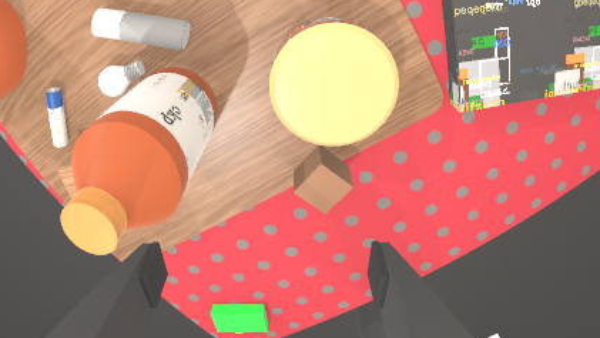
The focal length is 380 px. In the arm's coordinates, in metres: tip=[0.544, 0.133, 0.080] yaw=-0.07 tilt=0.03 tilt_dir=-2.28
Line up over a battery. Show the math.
Battery: at (141, 29)
Where the gripper would land: (281, 107)
Gap right in the picture ≈ -0.095 m
Gap up in the picture ≈ 0.054 m
Picture right, in the arm's axes = (cos(yaw), sin(yaw)) = (cos(-0.07), sin(-0.07)) = (0.998, -0.070)
Picture up, in the arm's axes = (-sin(yaw), cos(yaw)) = (0.070, 0.998)
Move = gap right × picture right + gap up × picture up = -0.095 × (0.998, -0.070) + 0.054 × (0.070, 0.998) = (-0.091, 0.061) m
Target = tip + move = (0.544, 0.133) + (-0.091, 0.061) = (0.453, 0.194) m
Length of the move = √((-0.091)² + 0.061²) = 0.110 m
Lined up to begin with (within 0.02 m)? 0.110 ≥ 0.02, so no
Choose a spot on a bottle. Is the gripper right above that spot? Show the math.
Bottle: at (138, 159)
Where the gripper would land: (281, 107)
Gap right in the picture ≈ -0.066 m
Gap up in the picture ≈ 0.005 m (measured in the arm's xy plane; from this camera angle, the point appears below the landing spot)
Picture right, in the arm's axes = (cos(yaw), sin(yaw)) = (cos(-0.07), sin(-0.07)) = (0.998, -0.070)
Picture up, in the arm's axes = (-sin(yaw), cos(yaw)) = (0.070, 0.998)
Move = gap right × picture right + gap up × picture up = -0.066 × (0.998, -0.070) + 0.005 × (0.070, 0.998) = (-0.066, 0.010) m
Target = tip + move = (0.544, 0.133) + (-0.066, 0.010) = (0.478, 0.143) m
Length of the move = √((-0.066)² + 0.010²) = 0.067 m
Lined up (within 0.02 m)? 0.067 ≥ 0.02, so no
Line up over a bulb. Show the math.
Bulb: at (119, 77)
Where the gripper would land: (281, 107)
Gap right in the picture ≈ -0.119 m
Gap up in the picture ≈ 0.021 m
Picture right, in the arm's axes = (cos(yaw), sin(yaw)) = (cos(-0.07), sin(-0.07)) = (0.998, -0.070)
Picture up, in the arm's axes = (-sin(yaw), cos(yaw)) = (0.070, 0.998)
Move = gap right × picture right + gap up × picture up = -0.119 × (0.998, -0.070) + 0.021 × (0.070, 0.998) = (-0.117, 0.029) m
Target = tip + move = (0.544, 0.133) + (-0.117, 0.029) = (0.427, 0.162) m
Length of the move = √((-0.117)² + 0.029²) = 0.121 m
Lined up to begin with (within 0.02 m)? 0.121 ≥ 0.02, so no
